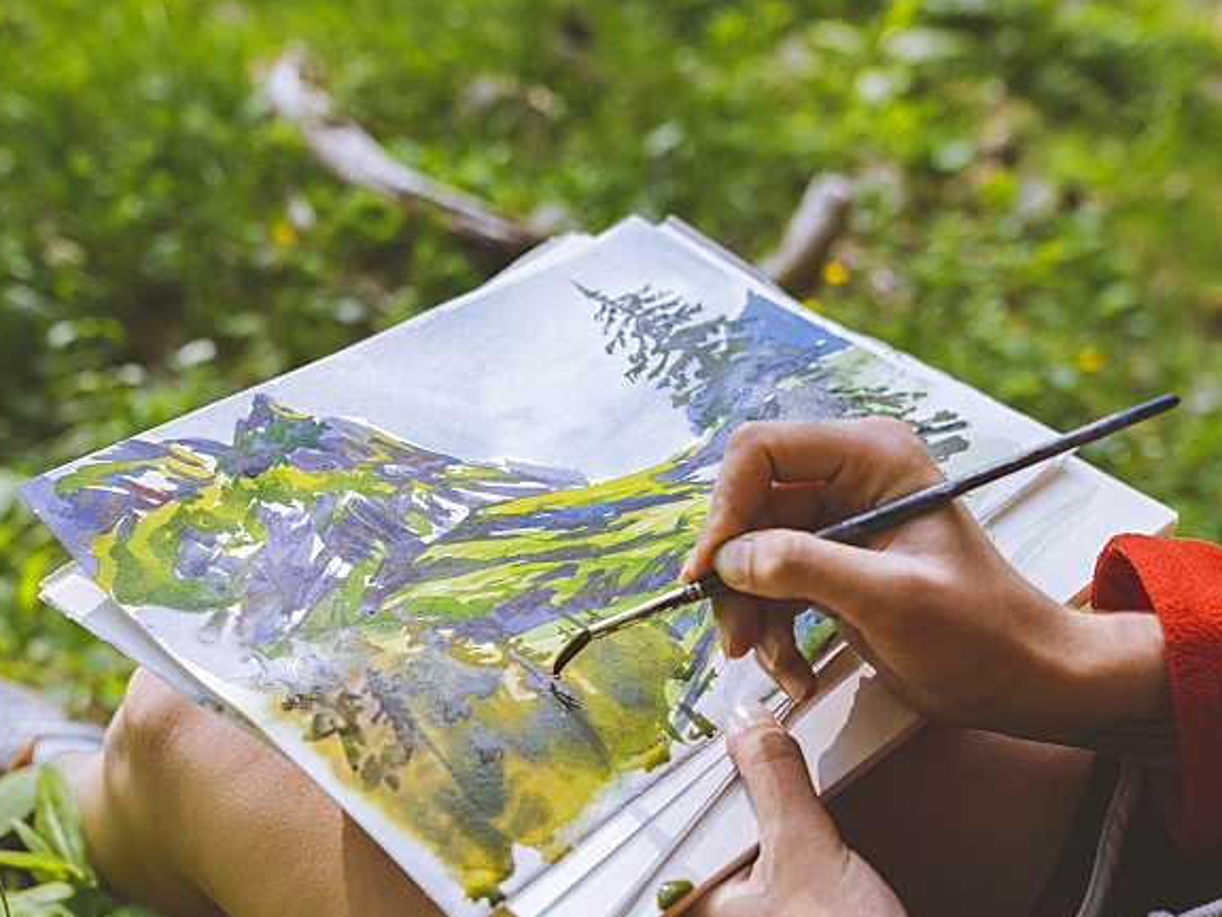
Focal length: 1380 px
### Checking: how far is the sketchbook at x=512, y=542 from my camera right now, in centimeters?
48.1 centimeters

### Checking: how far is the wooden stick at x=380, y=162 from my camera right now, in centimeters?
96.0 centimeters

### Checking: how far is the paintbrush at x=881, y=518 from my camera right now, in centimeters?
42.9 centimeters

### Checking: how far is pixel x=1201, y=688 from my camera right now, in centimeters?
41.2 centimeters

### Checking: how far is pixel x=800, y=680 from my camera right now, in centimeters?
44.2 centimeters

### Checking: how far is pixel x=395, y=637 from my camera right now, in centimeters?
44.7 centimeters

